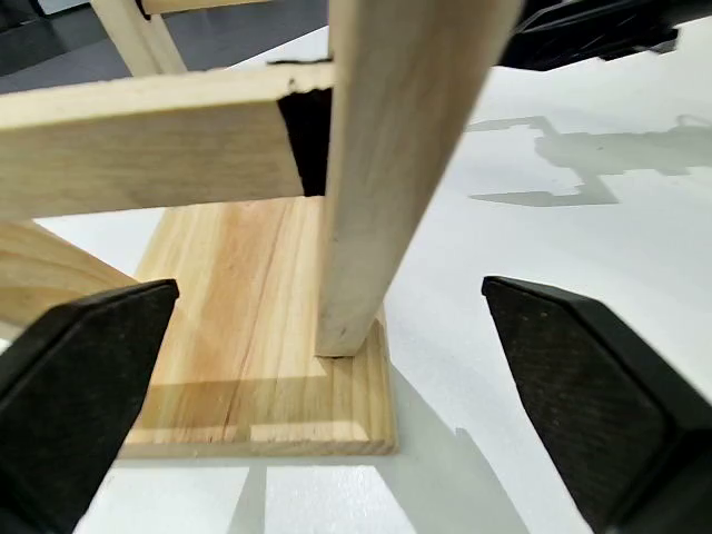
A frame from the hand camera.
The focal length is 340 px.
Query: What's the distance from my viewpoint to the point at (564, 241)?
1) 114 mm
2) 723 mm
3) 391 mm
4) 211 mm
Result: 4
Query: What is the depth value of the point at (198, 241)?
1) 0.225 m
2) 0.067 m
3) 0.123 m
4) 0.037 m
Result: 1
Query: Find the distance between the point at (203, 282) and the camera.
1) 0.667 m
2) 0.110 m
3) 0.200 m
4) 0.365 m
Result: 3
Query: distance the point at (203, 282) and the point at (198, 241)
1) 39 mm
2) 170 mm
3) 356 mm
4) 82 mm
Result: 1
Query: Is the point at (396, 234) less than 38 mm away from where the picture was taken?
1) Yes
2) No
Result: 2
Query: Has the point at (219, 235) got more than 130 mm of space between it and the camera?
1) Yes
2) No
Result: 1
